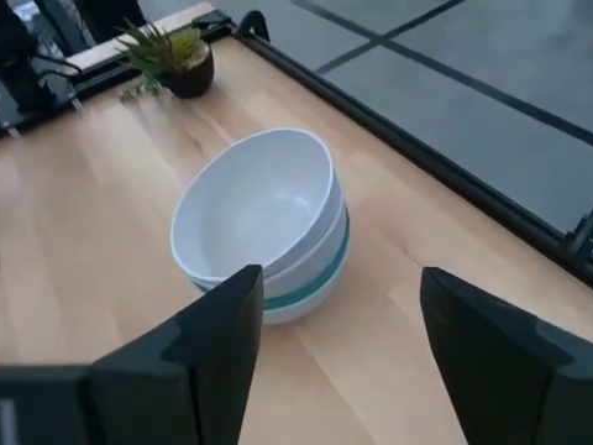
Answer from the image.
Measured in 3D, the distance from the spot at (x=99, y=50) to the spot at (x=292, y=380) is seventy-seven centimetres.
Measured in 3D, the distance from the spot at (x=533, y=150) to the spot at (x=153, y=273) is one hundred seventy-six centimetres.
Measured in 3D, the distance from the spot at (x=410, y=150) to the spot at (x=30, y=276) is forty-eight centimetres.
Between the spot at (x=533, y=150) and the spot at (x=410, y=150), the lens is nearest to the spot at (x=410, y=150).
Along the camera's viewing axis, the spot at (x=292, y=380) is thirty-five centimetres out.
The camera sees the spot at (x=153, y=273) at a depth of forty-five centimetres.
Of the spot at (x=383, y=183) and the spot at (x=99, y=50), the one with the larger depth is the spot at (x=99, y=50).
